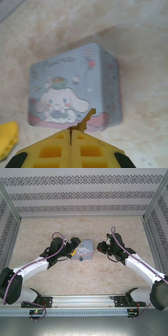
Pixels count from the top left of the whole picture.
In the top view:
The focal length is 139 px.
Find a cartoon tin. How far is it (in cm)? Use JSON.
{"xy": [74, 87], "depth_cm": 21.5}
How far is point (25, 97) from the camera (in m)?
0.44
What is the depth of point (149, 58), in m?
0.22
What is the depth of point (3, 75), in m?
0.57
